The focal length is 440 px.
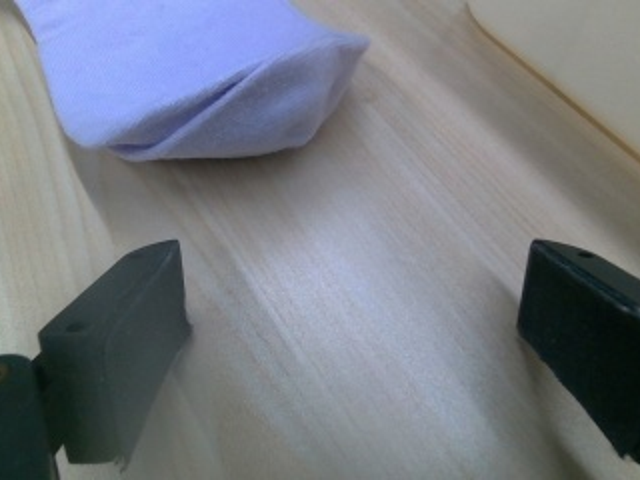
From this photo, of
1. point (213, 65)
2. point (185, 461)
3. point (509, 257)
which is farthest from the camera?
point (213, 65)

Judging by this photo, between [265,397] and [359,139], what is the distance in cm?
7.8

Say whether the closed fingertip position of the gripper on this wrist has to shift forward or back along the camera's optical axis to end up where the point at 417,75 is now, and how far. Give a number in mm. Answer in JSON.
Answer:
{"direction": "forward", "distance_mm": 31}

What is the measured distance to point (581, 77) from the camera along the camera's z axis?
125mm

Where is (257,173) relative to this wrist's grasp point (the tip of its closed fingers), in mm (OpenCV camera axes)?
(-25, -26, 13)

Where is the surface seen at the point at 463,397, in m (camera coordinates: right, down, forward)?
(0.031, 0.034, 0.095)

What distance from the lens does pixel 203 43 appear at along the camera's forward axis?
0.463ft

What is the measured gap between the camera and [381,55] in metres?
0.149

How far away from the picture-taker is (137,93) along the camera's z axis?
128mm

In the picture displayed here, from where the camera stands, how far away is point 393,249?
113mm

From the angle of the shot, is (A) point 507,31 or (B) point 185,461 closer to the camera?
(B) point 185,461

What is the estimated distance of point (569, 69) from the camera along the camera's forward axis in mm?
127

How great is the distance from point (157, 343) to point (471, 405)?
0.066m

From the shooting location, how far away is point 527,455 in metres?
0.089

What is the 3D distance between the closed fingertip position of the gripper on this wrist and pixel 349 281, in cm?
0.5

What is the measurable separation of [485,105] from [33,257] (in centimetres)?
13.8

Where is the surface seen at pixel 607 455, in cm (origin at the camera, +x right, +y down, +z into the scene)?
(5.9, 4.4, 8.9)

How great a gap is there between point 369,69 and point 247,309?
0.298 ft

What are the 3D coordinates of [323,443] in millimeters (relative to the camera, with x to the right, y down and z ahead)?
(1, 42, 91)

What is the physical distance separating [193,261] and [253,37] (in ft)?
0.258

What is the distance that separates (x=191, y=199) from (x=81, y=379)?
68 mm

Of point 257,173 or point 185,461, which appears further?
point 257,173

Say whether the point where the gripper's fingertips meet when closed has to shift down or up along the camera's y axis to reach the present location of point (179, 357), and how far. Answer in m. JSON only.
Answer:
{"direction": "down", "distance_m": 0.021}

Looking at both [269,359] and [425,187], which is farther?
[425,187]

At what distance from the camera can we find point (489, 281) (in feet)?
0.354

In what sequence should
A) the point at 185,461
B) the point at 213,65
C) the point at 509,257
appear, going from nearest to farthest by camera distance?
the point at 185,461
the point at 509,257
the point at 213,65

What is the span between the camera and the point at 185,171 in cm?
12.5
